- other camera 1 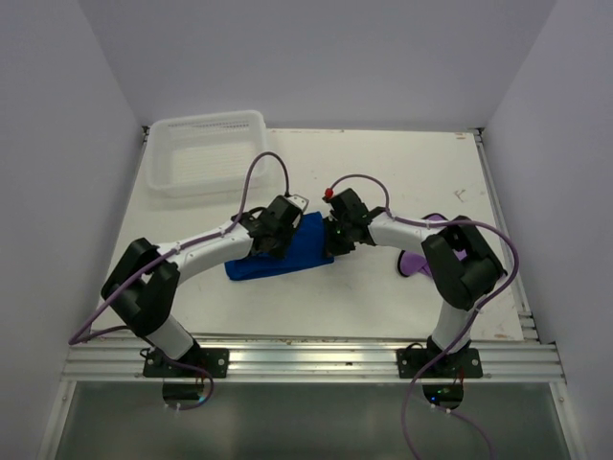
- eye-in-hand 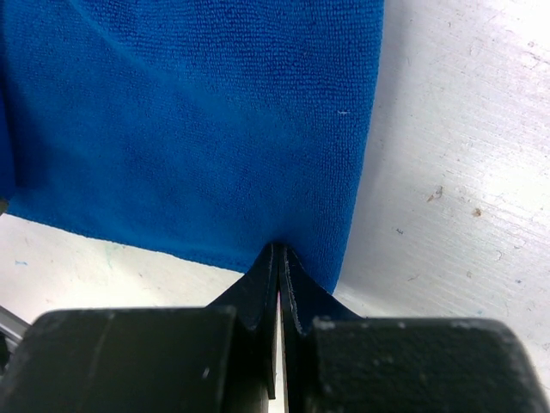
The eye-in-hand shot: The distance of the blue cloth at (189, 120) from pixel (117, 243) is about 9.1 cm.
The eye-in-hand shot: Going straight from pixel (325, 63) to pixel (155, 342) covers 9.5 cm.
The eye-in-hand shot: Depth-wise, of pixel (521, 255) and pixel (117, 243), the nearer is pixel (521, 255).
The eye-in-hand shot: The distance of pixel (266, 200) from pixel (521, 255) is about 9.4 cm.
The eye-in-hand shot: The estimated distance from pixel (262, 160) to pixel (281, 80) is 3.1 cm.
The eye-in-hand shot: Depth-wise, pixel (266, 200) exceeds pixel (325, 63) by 3.2 cm.
